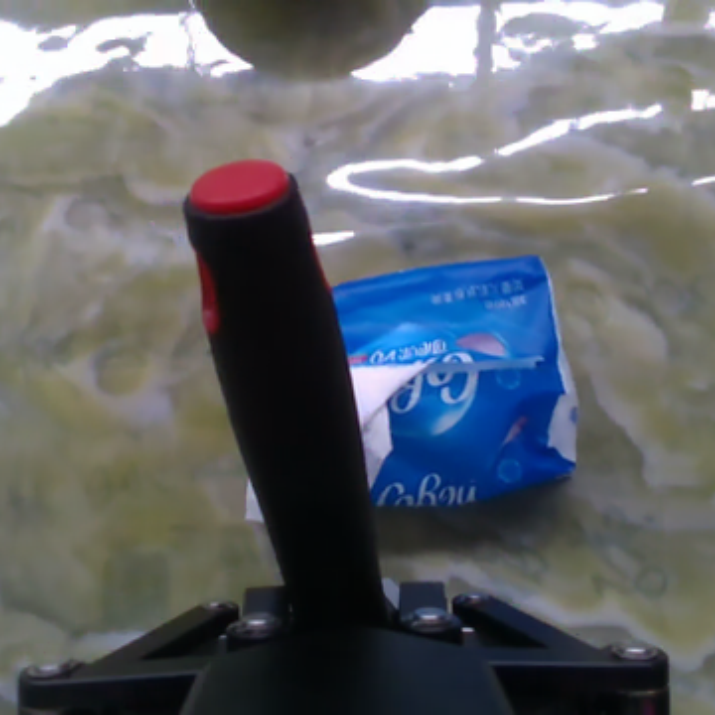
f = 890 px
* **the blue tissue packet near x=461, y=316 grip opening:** 0.076m
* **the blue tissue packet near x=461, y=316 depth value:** 0.396m
